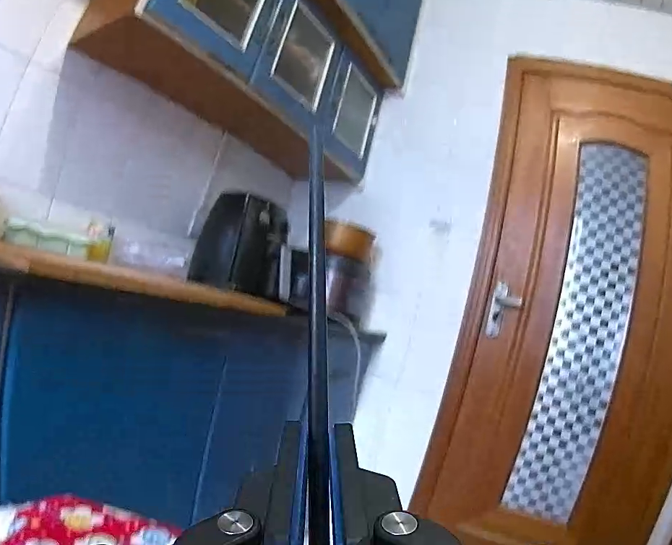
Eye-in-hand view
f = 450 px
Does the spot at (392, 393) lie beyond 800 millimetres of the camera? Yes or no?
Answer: Yes
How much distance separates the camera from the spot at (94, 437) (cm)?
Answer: 59.5 centimetres or so.
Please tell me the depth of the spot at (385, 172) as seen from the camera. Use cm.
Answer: That's 167.3 centimetres.
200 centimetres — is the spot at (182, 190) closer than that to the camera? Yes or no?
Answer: Yes
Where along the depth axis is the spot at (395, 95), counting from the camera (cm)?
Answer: It's roughly 171.6 centimetres from the lens.
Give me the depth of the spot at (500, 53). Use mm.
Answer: It's roughly 1556 millimetres from the lens.
